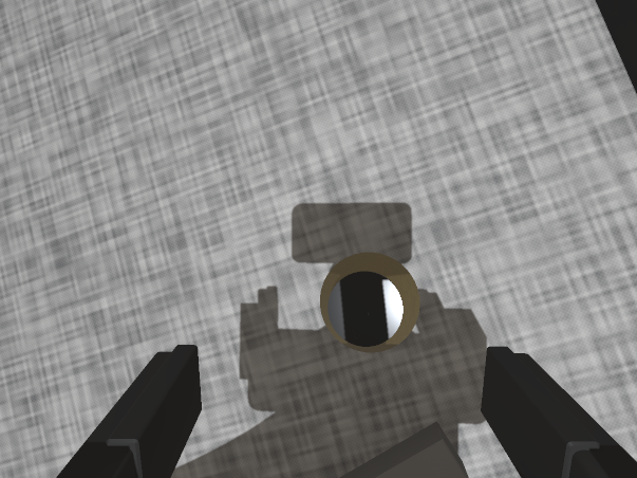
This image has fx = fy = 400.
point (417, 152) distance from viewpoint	10.9 inches.
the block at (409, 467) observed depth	9.3 inches.
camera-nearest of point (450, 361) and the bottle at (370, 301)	The bottle at (370, 301).
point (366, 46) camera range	11.4 inches.
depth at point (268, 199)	11.5 inches.
